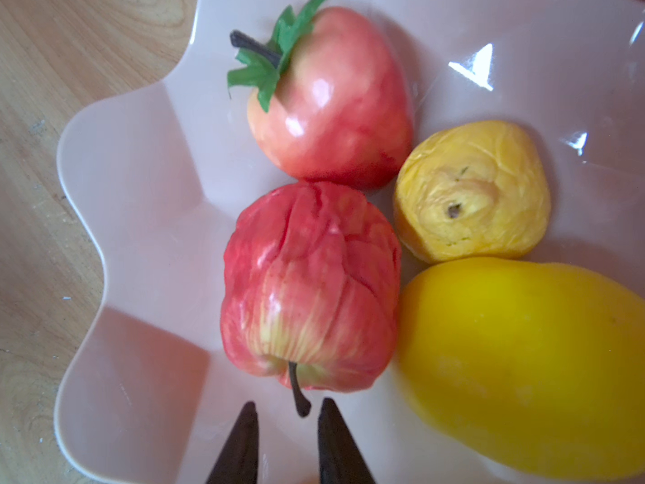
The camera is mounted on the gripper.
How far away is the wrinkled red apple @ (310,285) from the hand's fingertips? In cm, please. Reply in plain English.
Straight-line range from the fingertips to the wrinkled red apple @ (310,285): 4.2 centimeters.
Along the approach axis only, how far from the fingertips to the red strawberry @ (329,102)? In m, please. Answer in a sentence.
The axial distance from the jaws to the red strawberry @ (329,102) is 0.046 meters.
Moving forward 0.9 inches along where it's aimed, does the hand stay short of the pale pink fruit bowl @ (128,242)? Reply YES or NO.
YES
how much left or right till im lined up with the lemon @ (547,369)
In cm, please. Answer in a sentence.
The left/right displacement of the lemon @ (547,369) relative to the tool tip is 6.7 centimeters to the right.
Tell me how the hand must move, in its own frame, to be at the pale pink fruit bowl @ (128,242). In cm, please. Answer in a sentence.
In the end effector's frame, the offset from the fingertips to the pale pink fruit bowl @ (128,242) is 6.9 centimeters to the left, 3.2 centimeters up and 5.1 centimeters forward.
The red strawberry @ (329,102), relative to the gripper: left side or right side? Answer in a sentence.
Horizontally, the red strawberry @ (329,102) is offset from the gripper to the right.
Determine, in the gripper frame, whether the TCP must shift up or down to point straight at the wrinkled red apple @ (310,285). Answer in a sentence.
For pointing at the wrinkled red apple @ (310,285), the required vertical shift in the gripper frame is up.
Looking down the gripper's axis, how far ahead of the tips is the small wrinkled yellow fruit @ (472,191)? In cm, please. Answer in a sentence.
The gripper's remaining advance to be level with the small wrinkled yellow fruit @ (472,191) is 3.1 centimeters.
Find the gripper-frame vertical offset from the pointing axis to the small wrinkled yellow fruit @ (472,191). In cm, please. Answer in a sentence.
The up/down offset of the small wrinkled yellow fruit @ (472,191) from the tool axis, in the gripper's frame, is 5.9 centimeters up.
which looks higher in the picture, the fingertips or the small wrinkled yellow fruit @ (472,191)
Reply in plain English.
In the picture, the small wrinkled yellow fruit @ (472,191) appears higher than the fingertips.
